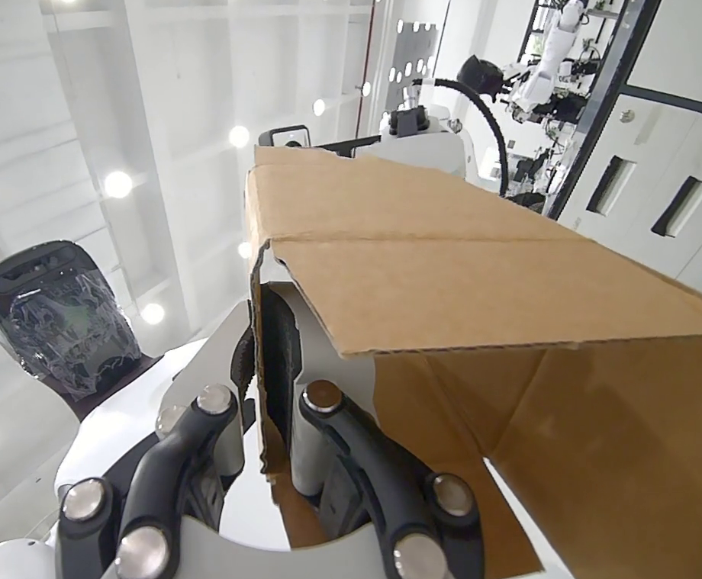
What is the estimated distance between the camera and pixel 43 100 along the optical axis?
8.647ft

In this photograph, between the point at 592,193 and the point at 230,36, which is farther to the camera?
the point at 230,36

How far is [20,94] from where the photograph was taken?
247.5cm

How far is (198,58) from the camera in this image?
4.168 m

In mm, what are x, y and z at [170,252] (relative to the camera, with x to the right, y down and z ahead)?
(-2243, -447, 4250)

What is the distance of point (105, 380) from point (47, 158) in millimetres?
3498

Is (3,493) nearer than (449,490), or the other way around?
(449,490)

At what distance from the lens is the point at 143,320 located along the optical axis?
427.2cm

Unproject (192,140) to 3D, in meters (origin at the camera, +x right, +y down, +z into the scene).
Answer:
(-1.970, -1.837, 4.341)

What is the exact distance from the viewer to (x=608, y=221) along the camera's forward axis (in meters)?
0.860

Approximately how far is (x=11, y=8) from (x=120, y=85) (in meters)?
1.138

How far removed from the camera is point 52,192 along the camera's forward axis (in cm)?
286.7

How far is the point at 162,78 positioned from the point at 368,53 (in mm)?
5011

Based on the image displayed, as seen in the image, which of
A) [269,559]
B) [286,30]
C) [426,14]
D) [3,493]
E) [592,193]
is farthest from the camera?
[426,14]

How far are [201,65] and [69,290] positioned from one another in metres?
4.888

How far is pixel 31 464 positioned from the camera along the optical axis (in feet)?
10.485

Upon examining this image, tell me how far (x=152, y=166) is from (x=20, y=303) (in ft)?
13.382

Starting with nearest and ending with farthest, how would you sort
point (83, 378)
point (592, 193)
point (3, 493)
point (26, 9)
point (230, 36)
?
point (83, 378) < point (592, 193) < point (26, 9) < point (3, 493) < point (230, 36)

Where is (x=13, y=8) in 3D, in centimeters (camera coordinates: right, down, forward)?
(-248.1, -212.9, 229.4)

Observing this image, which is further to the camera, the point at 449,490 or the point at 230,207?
the point at 230,207

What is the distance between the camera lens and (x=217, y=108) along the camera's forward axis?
4.606 metres

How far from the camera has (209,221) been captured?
488.3 centimetres

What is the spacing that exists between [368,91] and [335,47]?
4.874 ft
